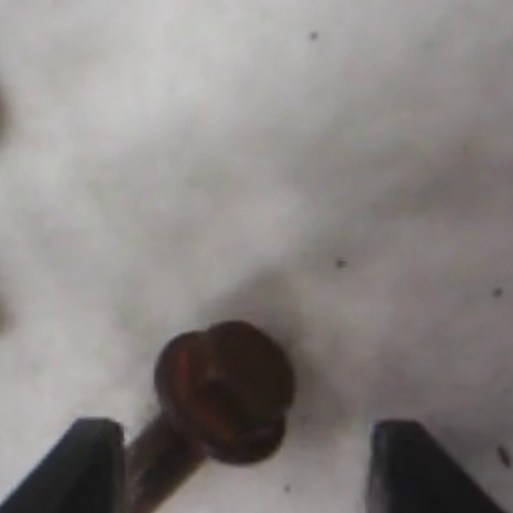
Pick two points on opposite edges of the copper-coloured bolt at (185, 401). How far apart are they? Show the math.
True size ~ 1.6 cm
Opposite edges: (161, 356), (217, 460)
Apparent size = sqrt((217 - 161)**2 + (460 - 356)**2) = 118 px
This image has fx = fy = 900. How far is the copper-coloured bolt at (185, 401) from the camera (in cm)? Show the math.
Distance = focal length * true size / apparent size = 900 * 1.6 / 118 = 12.2 cm
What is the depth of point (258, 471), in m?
0.13
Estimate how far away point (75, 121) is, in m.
0.13
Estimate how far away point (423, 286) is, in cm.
11.6
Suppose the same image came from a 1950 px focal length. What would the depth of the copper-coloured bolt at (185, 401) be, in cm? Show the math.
Distance = focal length * true size / apparent size = 1950 * 1.6 / 118 = 26.4 cm
